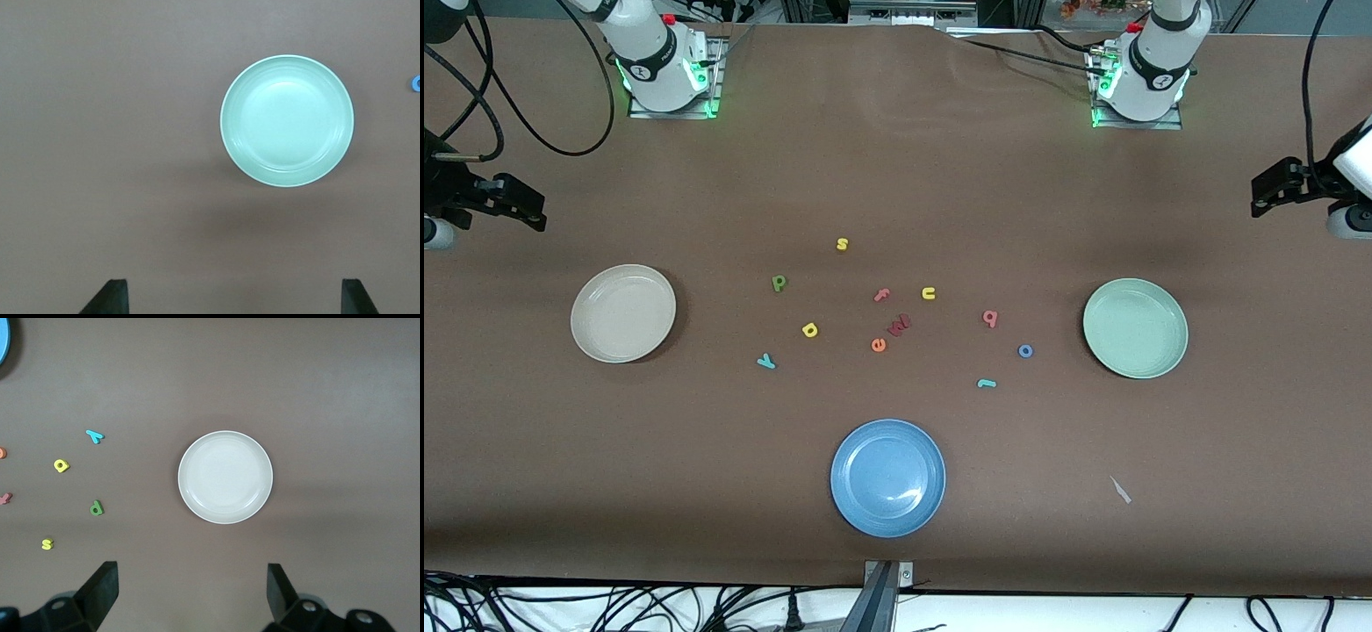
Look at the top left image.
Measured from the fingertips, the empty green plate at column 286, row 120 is 410 mm away.
